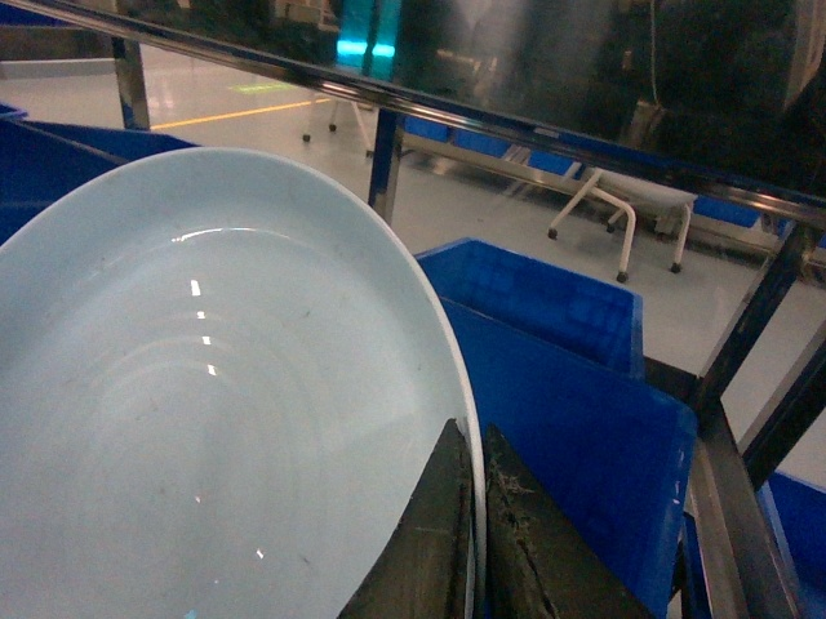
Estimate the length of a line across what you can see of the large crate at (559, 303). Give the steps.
True size ~ 32.1 cm
Endpoints: (429, 250), (642, 338)
Size in the image = sqrt((642 - 429)**2 + (338 - 250)**2) = 230 px
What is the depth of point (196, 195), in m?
0.14
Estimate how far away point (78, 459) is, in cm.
13.8
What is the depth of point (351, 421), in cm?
11.9
